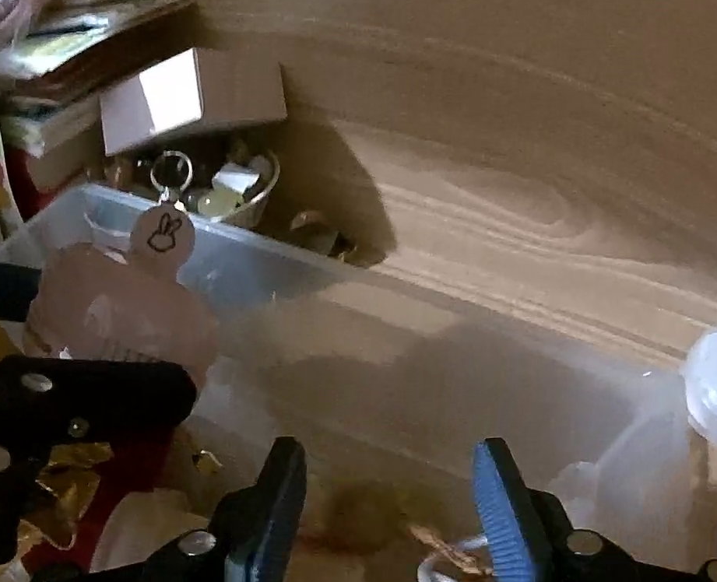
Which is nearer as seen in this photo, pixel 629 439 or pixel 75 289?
pixel 75 289

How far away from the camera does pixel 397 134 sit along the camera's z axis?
0.788ft

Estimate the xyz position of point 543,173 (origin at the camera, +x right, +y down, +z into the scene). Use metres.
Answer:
(0.090, -0.060, 0.222)

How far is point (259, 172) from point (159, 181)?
5.0 cm

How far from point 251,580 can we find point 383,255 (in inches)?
9.03

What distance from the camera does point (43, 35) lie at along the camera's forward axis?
180 millimetres

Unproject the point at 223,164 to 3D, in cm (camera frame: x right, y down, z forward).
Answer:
(-6.9, -6.5, 23.2)

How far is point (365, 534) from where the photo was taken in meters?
0.154

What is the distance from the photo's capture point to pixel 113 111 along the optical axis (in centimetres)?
20.6

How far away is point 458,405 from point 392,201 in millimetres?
132

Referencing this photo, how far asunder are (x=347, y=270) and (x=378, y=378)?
1.88 inches

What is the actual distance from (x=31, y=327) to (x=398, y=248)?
206 mm

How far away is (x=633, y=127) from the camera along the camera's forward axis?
7.41 inches

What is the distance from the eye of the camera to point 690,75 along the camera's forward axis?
0.161 meters

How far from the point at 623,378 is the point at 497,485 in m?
0.073

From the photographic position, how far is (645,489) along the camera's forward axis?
11.8cm

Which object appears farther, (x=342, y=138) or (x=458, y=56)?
(x=342, y=138)

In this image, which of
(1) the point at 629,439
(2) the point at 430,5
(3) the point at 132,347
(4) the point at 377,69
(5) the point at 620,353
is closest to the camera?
(3) the point at 132,347

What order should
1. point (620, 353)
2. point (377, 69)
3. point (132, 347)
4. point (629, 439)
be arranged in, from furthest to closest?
point (620, 353)
point (377, 69)
point (629, 439)
point (132, 347)

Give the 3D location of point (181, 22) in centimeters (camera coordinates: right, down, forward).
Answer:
(-10.4, -15.7, 23.4)

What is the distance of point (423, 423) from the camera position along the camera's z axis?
186 millimetres

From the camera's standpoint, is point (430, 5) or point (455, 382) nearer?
point (455, 382)

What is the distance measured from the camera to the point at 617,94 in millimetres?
183
